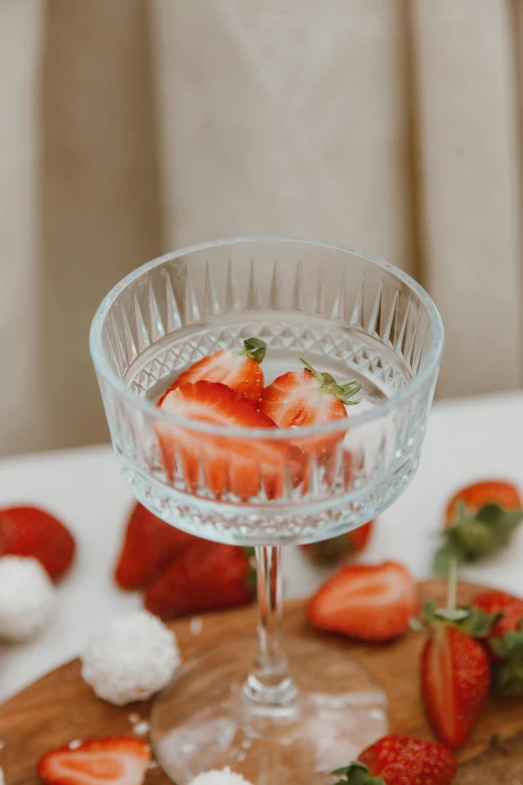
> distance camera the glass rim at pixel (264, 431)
The depth is 38.9 cm.
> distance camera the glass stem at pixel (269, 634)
The depth is 48.7 cm.
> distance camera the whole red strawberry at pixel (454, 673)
The depth is 47.8 cm.
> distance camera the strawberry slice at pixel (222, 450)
The depth is 39.5 cm.
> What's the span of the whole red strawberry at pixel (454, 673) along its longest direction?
I'd say 4.3 cm.
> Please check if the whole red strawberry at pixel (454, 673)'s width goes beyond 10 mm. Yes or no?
yes
